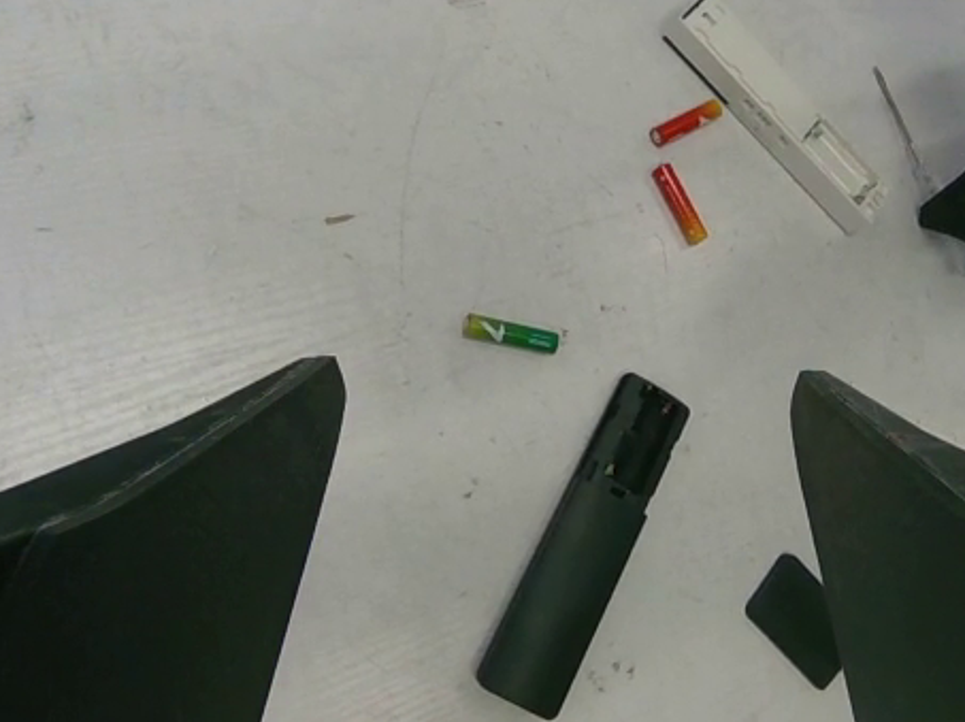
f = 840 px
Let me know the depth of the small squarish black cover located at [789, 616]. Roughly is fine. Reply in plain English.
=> From the viewpoint of this photo, the small squarish black cover located at [789, 616] is 40 cm away.
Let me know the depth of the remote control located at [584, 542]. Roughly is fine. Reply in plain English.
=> From the viewpoint of this photo, the remote control located at [584, 542] is 36 cm away.
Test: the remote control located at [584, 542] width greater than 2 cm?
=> Yes
